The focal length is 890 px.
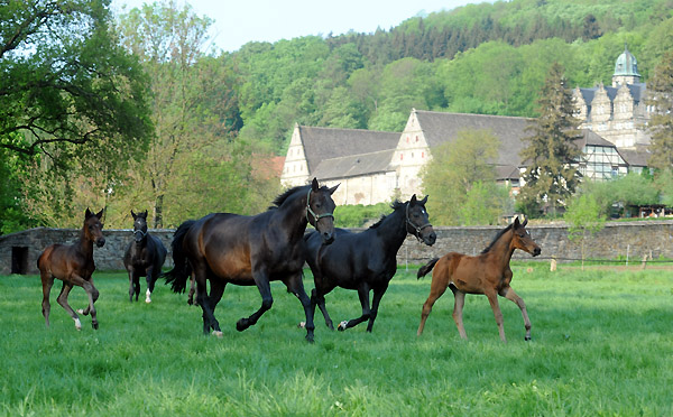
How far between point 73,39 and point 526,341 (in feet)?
82.7

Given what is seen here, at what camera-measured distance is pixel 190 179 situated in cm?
4672

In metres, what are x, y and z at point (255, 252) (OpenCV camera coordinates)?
(-1.13, 0.62, 12.39)

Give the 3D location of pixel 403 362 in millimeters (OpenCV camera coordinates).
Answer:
(727, 1680, 9719)

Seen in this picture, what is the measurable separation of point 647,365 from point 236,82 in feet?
137

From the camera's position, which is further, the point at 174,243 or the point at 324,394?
the point at 174,243

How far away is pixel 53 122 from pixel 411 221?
23.9 metres

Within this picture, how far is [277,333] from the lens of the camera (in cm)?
1310

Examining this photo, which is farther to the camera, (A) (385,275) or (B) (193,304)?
(B) (193,304)

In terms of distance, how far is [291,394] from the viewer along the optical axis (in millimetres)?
6902

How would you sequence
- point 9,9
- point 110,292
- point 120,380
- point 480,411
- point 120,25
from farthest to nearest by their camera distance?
point 120,25
point 9,9
point 110,292
point 120,380
point 480,411

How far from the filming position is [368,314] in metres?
13.2

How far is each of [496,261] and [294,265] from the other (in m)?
2.90

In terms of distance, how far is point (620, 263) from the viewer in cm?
5075

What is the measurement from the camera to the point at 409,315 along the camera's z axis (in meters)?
16.8

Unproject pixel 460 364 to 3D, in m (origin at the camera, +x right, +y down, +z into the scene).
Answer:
(1.33, 1.67, 9.54)

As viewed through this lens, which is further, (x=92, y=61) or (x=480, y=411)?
(x=92, y=61)

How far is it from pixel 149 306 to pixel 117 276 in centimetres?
1759

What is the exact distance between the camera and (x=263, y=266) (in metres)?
12.3

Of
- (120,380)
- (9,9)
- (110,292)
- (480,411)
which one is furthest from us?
(9,9)

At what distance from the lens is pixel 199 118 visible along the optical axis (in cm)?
4741

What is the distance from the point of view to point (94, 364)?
930cm

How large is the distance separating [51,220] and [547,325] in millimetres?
35247
